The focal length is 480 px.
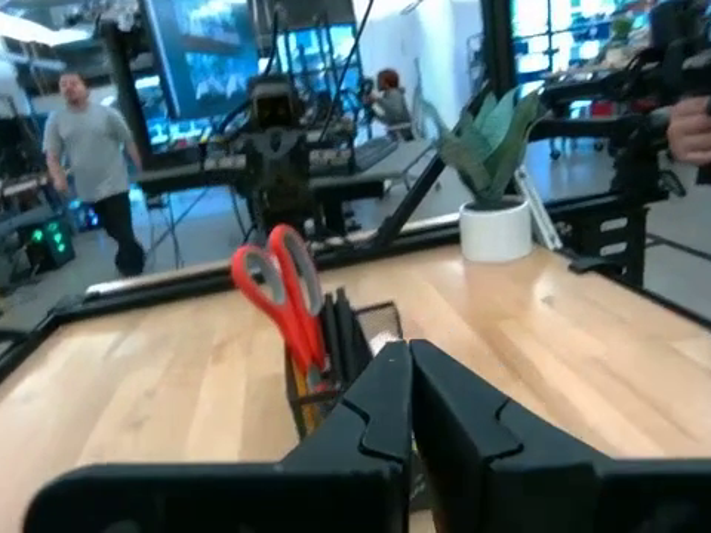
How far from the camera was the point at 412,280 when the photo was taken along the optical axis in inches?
25.59

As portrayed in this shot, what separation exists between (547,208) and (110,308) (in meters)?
0.708

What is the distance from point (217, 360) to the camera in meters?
0.523

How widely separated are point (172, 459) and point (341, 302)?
0.632 ft

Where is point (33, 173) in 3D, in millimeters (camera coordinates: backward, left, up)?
(-4213, 2831, 813)

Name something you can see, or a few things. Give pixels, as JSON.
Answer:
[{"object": "person", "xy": [91, 148]}]

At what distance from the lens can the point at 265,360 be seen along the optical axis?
0.505 m

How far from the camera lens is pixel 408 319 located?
54.0 cm

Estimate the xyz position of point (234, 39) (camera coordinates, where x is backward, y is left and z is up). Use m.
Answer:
(-1.483, 0.372, 0.701)

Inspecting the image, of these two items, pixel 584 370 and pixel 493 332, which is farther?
pixel 493 332

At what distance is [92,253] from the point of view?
4253 mm

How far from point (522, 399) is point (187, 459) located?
0.879 feet

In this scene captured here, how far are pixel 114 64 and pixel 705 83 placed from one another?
1.290 meters

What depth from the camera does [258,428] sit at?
1.300 feet

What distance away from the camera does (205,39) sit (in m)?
1.326

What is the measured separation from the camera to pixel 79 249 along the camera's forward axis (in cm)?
455.3

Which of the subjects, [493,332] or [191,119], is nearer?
[493,332]

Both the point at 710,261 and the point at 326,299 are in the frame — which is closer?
the point at 326,299
